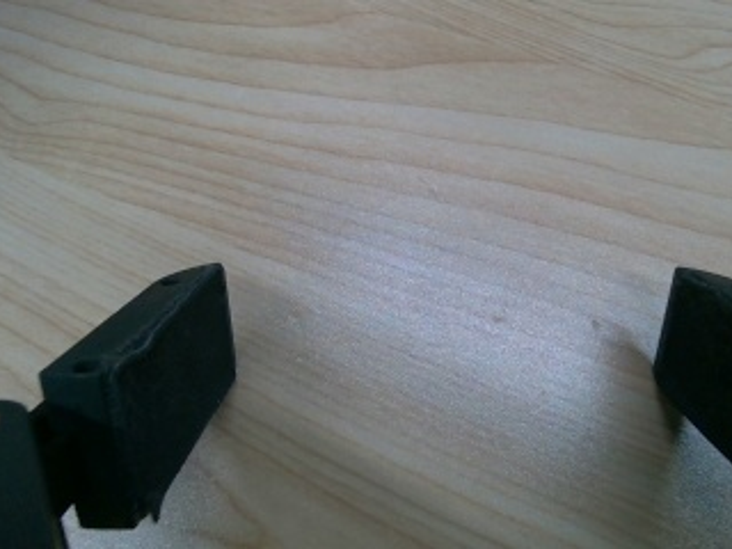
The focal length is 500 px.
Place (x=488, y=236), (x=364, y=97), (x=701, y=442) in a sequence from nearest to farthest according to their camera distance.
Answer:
1. (x=701, y=442)
2. (x=488, y=236)
3. (x=364, y=97)

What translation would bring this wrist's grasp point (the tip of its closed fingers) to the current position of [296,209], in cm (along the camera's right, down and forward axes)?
(-3.3, -2.4, 0.9)

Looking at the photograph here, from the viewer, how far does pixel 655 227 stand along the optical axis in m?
0.113

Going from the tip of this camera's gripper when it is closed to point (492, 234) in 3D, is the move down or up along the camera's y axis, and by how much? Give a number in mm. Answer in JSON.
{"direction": "up", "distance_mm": 18}

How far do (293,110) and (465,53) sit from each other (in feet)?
0.169

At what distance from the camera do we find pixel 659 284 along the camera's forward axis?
107mm

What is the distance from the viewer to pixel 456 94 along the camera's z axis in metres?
0.133

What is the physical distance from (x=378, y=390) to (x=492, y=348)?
0.025 meters

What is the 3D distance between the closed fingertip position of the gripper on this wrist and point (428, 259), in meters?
0.012

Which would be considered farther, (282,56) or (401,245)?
(282,56)

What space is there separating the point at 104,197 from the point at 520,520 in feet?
0.388

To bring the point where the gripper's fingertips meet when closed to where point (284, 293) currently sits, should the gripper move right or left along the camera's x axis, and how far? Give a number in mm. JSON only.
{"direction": "left", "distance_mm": 35}

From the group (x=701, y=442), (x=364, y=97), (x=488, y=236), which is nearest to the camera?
(x=701, y=442)

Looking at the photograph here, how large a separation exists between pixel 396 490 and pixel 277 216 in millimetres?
67

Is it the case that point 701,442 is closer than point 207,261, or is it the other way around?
point 701,442

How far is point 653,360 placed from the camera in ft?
0.328

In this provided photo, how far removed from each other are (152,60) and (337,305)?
0.094 metres

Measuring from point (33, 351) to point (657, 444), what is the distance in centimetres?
13.0

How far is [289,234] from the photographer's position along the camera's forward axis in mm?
118

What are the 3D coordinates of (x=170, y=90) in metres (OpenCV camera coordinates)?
(-0.053, -0.051, 0.140)

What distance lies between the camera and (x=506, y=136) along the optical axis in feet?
0.415

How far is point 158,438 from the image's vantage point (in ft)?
0.229

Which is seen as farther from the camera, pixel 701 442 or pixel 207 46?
pixel 207 46

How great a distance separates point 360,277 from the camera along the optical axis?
0.112 m

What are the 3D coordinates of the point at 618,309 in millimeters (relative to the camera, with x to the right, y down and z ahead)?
(55, 8, 105)

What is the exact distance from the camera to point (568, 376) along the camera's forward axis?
0.327 feet

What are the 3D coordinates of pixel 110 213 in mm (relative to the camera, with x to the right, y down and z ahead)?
(-61, -15, 123)
